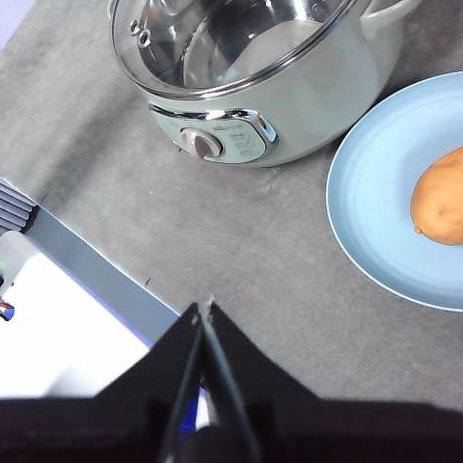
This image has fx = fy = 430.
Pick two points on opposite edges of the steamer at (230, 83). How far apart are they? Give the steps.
Real span ≈ 22.0 cm
Endpoints: (134, 83), (386, 83)
Span in pixels = 386 - 134 = 252 px
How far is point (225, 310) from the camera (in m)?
0.413
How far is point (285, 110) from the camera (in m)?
0.344
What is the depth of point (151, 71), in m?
0.398
